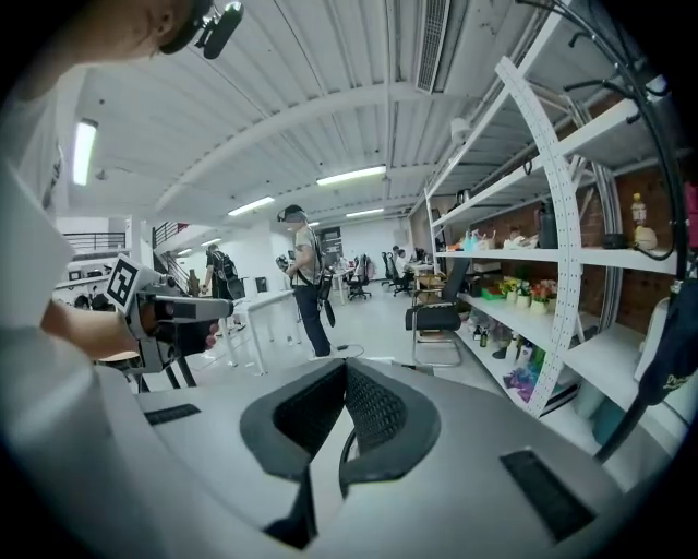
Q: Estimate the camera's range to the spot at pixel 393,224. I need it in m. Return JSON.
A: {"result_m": 5.46}
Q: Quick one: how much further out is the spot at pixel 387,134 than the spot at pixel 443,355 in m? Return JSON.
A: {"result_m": 0.32}
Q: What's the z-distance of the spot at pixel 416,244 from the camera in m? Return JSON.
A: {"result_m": 5.43}
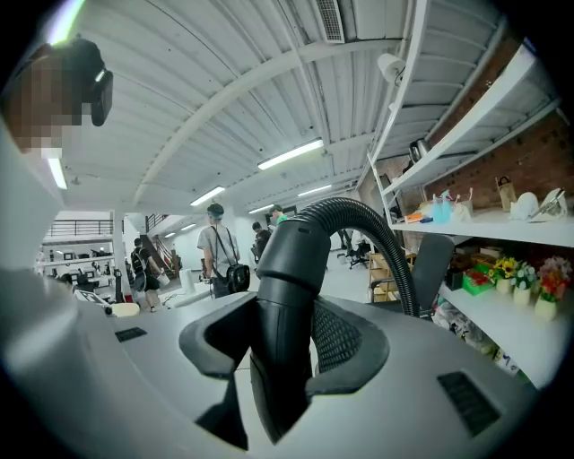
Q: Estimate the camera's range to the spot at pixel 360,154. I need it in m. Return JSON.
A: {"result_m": 3.24}
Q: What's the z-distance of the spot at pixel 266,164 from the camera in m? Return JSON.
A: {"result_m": 2.37}
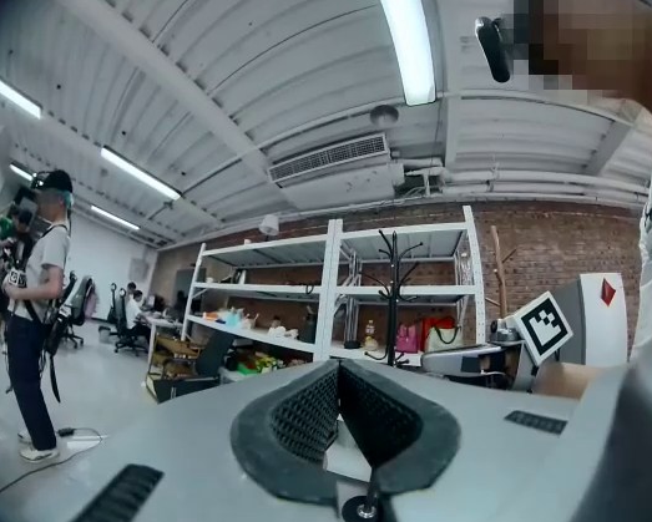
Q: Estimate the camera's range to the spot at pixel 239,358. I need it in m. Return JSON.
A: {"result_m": 1.78}
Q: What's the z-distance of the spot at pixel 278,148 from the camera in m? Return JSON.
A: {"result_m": 1.97}
